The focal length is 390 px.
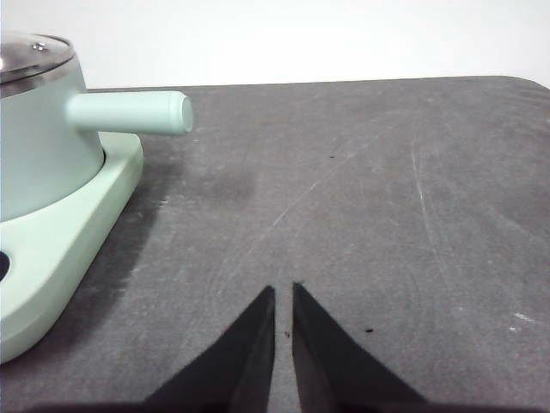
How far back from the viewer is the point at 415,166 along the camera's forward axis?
0.428m

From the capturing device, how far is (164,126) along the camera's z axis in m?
0.271

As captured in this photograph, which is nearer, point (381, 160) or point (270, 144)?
point (381, 160)

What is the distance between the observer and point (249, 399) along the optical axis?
7.9 cm

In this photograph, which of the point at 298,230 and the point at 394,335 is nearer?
the point at 394,335

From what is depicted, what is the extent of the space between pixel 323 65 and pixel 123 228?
1.541 feet

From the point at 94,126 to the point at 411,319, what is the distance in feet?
0.844

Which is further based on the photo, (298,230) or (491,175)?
(491,175)

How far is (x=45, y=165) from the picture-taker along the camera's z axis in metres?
0.269

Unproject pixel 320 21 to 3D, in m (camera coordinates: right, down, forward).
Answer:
(0.062, -0.298, 0.633)

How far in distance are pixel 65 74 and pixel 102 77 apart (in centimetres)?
46.2

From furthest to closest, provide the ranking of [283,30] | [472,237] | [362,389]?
[283,30], [472,237], [362,389]

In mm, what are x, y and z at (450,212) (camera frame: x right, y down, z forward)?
(154, 6, 356)

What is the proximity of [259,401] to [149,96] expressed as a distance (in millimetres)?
235

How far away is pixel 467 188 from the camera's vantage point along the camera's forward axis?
388 millimetres

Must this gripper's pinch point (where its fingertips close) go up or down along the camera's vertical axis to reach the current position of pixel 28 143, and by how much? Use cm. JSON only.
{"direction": "up", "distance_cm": 7.0}

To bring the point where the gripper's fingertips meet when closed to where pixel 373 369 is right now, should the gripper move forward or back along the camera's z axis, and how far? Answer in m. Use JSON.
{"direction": "back", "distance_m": 0.048}

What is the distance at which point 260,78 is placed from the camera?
683mm

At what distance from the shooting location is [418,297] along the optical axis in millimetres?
272

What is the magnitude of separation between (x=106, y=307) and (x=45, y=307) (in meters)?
0.055

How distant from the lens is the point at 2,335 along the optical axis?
199 mm

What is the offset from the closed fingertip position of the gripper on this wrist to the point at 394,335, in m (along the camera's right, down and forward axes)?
(0.070, 0.053, 0.123)

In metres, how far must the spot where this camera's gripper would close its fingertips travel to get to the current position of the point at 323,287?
0.164

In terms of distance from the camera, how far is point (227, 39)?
25.49 inches

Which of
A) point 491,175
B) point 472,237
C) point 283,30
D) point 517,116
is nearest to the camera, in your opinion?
point 472,237

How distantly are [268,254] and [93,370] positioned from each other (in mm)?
143

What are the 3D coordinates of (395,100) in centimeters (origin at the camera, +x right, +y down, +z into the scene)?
(17.7, -16.3, 60.5)
